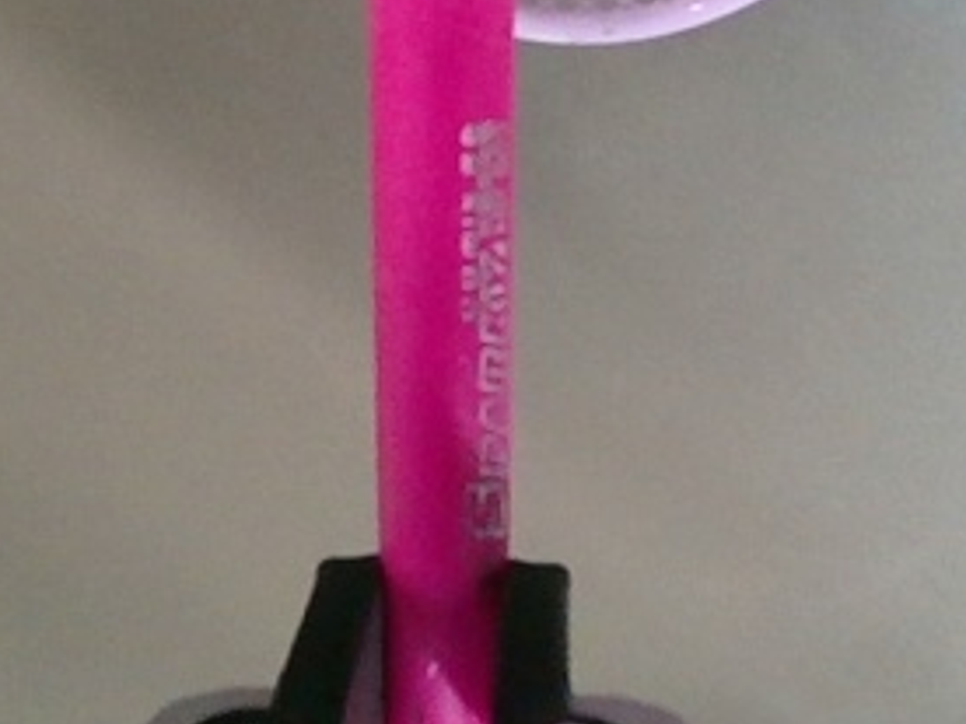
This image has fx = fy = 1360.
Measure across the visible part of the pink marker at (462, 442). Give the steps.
Real size: about 1.3 cm
Edge pixels: (379, 442), (509, 442)
Size in the image = 509 - 379 = 130 px
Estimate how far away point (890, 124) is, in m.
0.348
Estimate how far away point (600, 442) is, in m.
0.436
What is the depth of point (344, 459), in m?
0.439
